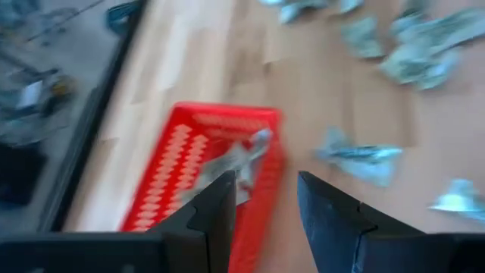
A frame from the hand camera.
1. Sideways move to line up with the red basket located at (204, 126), please. Round it.
left 0.05 m
2. Is the gap between the fingertips and the crinkled packet located at (367, 161) smaller than 0.21 m? Yes or no?
yes
3. fingertips to the red basket, forward component along the approach axis only? Round it.
0.13 m
